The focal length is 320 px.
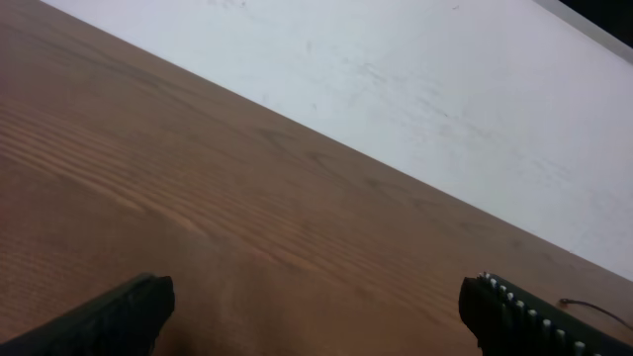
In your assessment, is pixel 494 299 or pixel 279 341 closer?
pixel 494 299

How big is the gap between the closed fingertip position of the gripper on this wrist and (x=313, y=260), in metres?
0.255

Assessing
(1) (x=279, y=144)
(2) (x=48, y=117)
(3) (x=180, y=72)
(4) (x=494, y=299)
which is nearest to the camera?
(4) (x=494, y=299)

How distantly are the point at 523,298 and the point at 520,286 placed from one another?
53.1 centimetres

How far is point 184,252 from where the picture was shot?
0.281 metres

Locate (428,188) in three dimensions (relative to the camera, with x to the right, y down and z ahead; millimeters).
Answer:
(223, 19, 653)

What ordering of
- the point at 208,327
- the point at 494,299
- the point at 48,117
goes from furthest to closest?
the point at 48,117, the point at 208,327, the point at 494,299

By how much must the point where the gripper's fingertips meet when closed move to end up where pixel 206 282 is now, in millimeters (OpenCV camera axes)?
(-93, 53, 173)

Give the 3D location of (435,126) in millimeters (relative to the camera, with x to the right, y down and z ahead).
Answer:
(220, -99, 605)

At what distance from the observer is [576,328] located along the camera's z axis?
0.063m

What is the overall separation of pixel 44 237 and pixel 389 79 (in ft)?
1.686

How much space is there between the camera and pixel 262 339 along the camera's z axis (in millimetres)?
251

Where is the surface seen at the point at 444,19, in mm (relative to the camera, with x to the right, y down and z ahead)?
(202, -257, 513)

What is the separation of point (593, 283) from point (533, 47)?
1.646ft

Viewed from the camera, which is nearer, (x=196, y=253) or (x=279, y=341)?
(x=279, y=341)

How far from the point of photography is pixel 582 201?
677mm

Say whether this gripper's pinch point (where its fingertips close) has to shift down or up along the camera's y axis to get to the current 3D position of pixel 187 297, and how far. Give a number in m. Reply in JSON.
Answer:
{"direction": "down", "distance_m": 0.059}

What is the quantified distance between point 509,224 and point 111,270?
0.743 meters

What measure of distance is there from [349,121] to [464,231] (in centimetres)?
28.9

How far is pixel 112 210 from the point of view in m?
0.281

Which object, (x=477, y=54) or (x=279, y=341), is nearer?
(x=279, y=341)

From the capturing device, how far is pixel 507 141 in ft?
2.019

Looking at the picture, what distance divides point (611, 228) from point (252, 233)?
81.9cm

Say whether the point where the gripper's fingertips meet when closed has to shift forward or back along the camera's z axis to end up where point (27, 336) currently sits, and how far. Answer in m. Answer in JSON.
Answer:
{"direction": "back", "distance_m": 0.036}

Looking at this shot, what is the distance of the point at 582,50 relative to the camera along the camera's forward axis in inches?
20.84

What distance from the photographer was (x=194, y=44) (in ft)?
1.805

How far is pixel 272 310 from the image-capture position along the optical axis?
10.88 inches
